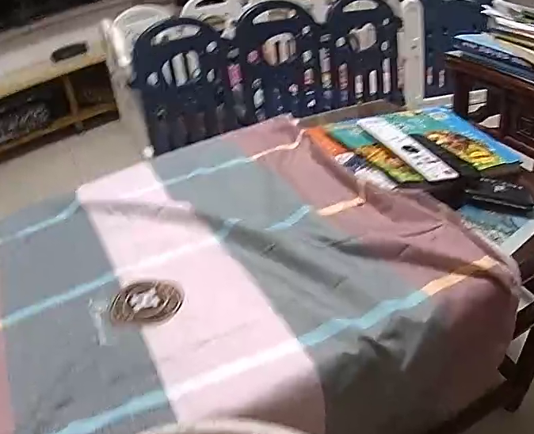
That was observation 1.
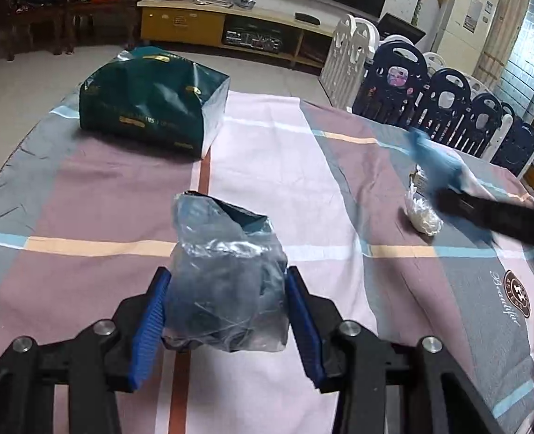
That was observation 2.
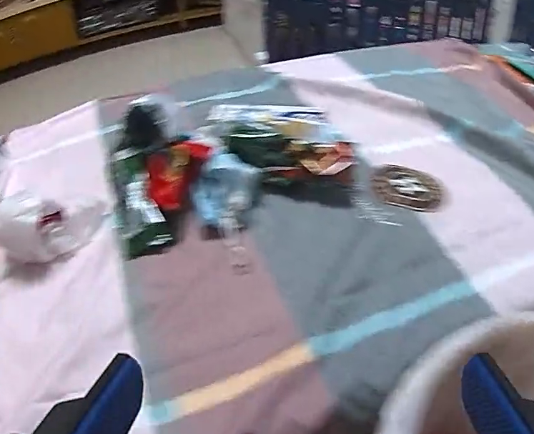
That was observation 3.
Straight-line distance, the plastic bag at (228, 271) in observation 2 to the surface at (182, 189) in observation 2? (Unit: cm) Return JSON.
{"estimate_cm": 16.5}

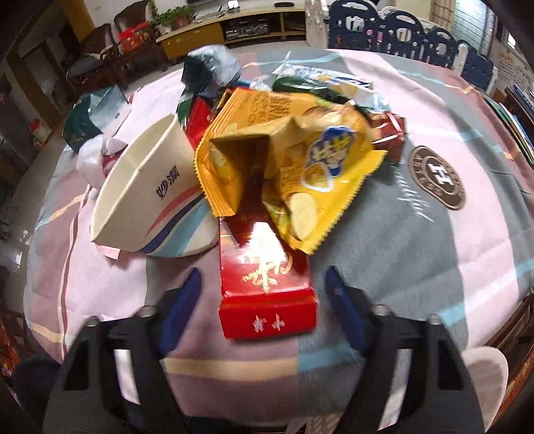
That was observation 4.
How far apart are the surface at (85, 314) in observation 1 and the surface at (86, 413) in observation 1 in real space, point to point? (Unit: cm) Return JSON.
{"estimate_cm": 14.5}

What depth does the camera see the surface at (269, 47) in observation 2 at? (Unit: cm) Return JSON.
{"estimate_cm": 189.5}

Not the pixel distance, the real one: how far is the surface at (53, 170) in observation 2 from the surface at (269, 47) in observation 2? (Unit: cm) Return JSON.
{"estimate_cm": 209.3}

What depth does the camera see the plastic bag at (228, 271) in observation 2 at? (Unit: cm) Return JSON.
{"estimate_cm": 10.2}

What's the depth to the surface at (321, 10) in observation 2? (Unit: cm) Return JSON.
{"estimate_cm": 199.1}

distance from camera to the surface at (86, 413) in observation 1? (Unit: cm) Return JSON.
{"estimate_cm": 38.8}

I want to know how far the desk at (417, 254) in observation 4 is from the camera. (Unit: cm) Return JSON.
{"estimate_cm": 12.8}

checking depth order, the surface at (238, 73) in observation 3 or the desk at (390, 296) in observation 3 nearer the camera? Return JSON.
{"estimate": "desk at (390, 296) in observation 3"}

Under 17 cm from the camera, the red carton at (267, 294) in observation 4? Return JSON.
{"estimate": true}

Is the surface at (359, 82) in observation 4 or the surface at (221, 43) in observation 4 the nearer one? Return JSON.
{"estimate": "surface at (359, 82) in observation 4"}

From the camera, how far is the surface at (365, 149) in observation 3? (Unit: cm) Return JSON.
{"estimate_cm": 49.1}

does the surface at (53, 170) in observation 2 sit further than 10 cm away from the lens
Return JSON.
{"estimate": true}

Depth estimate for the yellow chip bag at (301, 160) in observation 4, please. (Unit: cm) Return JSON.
{"estimate_cm": 10.7}

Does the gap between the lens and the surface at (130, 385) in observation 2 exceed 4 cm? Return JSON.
{"estimate": true}

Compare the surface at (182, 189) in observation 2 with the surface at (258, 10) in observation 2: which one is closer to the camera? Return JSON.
{"estimate": "surface at (182, 189) in observation 2"}

